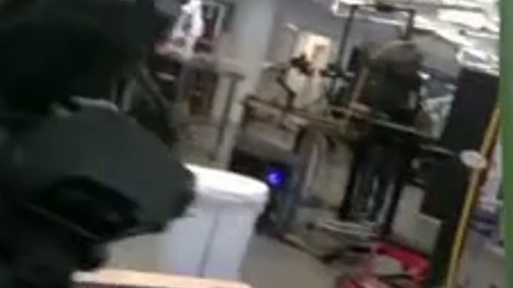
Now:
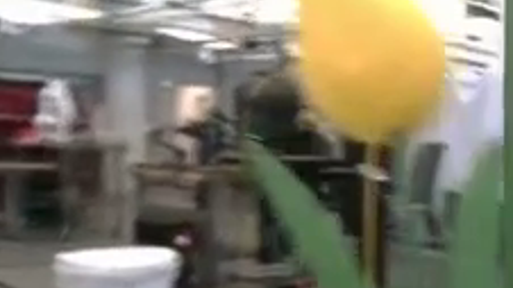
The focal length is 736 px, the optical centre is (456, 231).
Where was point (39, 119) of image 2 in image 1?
[173, 32]
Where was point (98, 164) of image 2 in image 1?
[213, 87]
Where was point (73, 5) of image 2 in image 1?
out of view
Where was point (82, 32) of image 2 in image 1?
out of view
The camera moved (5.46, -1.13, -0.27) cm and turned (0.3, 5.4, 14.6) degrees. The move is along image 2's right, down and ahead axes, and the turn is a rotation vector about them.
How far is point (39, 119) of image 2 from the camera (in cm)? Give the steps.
In image 1: (173, 32)
Lens distortion: small
Corrected for the turn = (173, 32) rotated by (-0.3, -5.4, -14.6) degrees = (48, 117)
Shift in x = 48 - 39 = 9 px, too small to triangulate
Depth ~ 488.0 cm
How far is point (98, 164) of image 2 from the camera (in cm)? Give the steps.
In image 1: (213, 87)
Lens distortion: small
Corrected for the turn = (213, 87) rotated by (-0.3, -5.4, -14.6) degrees = (105, 163)
Shift in x = 105 - 98 = 7 px, too small to triangulate
Depth ~ 495.9 cm
